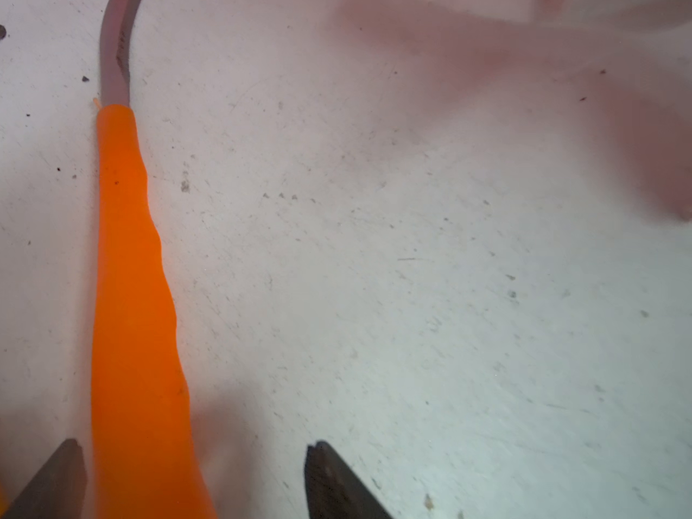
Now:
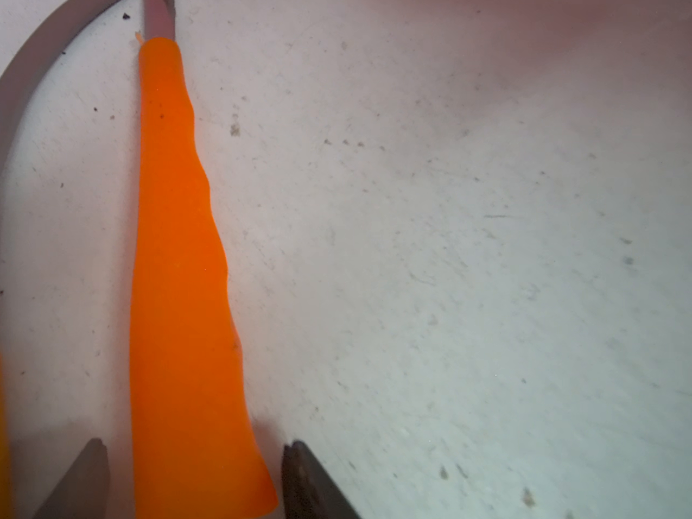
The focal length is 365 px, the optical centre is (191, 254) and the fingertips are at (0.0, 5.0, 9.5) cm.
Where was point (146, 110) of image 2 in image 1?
[103, 174]
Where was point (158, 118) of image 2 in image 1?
[113, 184]
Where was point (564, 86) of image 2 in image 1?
[466, 140]
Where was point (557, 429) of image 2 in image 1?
[452, 442]
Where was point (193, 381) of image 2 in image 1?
[144, 427]
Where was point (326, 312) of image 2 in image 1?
[264, 351]
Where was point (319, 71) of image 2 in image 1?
[259, 130]
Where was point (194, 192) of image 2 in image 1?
[145, 252]
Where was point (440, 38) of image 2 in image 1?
[363, 97]
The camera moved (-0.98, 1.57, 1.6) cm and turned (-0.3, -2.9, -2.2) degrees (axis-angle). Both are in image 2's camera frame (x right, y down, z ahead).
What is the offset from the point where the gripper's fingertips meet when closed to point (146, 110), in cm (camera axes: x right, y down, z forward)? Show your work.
In image 1: (103, 174)
Lens distortion: small
With the camera's turn undone = (103, 174) rotated by (0.3, 2.9, 2.2) degrees = (125, 170)
Disparity in y = 170 - 110 = 60 px
Pixels from centre = 170 - 254 = -84 px
Depth = (focal length * move down - pixels from centre * move ahead) / disparity = (365 * 1.57 - (-84) * 1.6) / 60 = (573.05 - (-134.4)) / 60 = 707.45 / 60 = 11.8 cm
Right of the camera ~ -1.4 cm
Down from the camera ~ -4.4 cm
Offset = (right, down, depth) - fingertips = (-1.4, -4.4, 11.8) - (0.0, 5.0, 9.5) = (-1.4, -9.4, 2.3) cm
Between the fingers? no
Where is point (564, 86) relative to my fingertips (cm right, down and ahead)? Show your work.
In image 1: (466, 140)
Lens distortion: small
With the camera's turn undone = (466, 140) rotated by (0.3, 2.9, 2.2) degrees = (501, 145)
Disparity in x = 501 - 564 = -63 px
Pixels from centre = 501 - 191 = 310 px
Depth = (focal length * move right - pixels from centre * move ahead) / disparity = (365 * (-0.98) - 310 * 1.6) / (-63) = (-357.7 - 496) / (-63) = -853.7 / (-63) = 13.6 cm
Right of the camera ~ 14.0 cm
Down from the camera ~ -5.9 cm
Offset = (right, down, depth) - fingertips = (14.0, -5.9, 13.6) - (0.0, 5.0, 9.5) = (14.0, -10.9, 4.1) cm
Between the fingers? no
